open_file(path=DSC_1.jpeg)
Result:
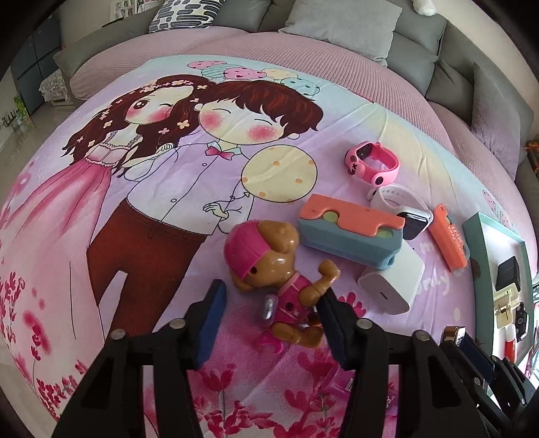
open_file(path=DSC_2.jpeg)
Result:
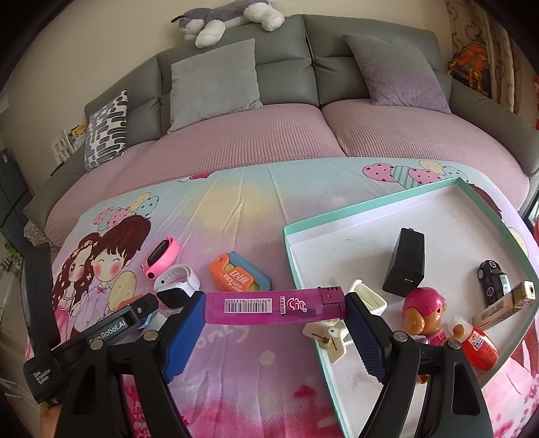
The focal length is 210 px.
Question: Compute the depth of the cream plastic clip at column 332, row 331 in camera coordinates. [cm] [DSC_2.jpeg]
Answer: 12.0

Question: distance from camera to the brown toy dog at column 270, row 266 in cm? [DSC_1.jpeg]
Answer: 10.2

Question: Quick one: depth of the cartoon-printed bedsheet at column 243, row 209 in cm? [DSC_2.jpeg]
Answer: 28.8

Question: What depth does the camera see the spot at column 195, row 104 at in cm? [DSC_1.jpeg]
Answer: 19.0

